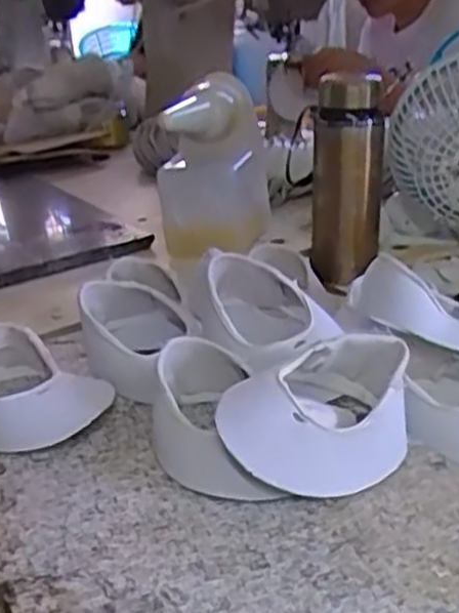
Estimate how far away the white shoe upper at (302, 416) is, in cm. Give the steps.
Edge pixels: (214, 416), (405, 416)
True size ≈ 13.5 cm
Apparent size = 405 - 214 = 191 px
Focal length ≈ 790 px
Depth = focal length × true size / apparent size = 790 × 13.5 / 191 = 55.8 cm
